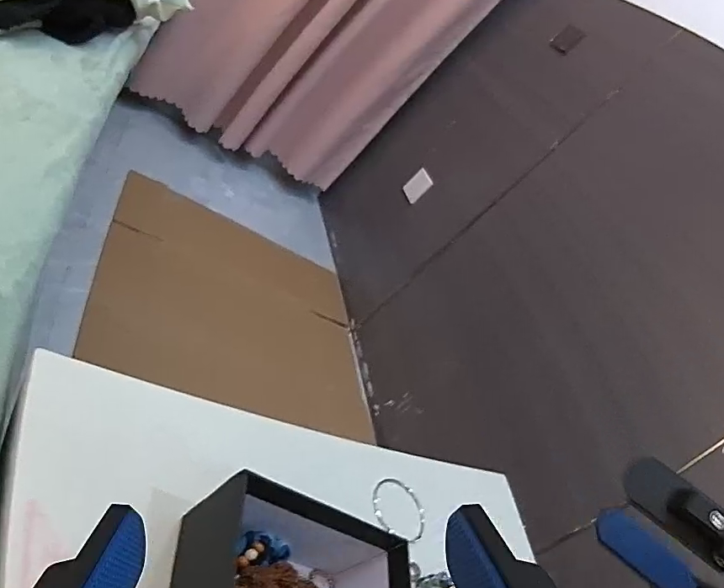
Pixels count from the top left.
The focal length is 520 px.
what is distance of the surface at (171,175) to the camera
Round it.
131 centimeters from the camera.
Tell which is farther away: the surface at (34,525) or the surface at (220,17).
the surface at (220,17)
Is the surface at (381,68) less than 300 centimeters away from where the picture was taken? True or false?
true
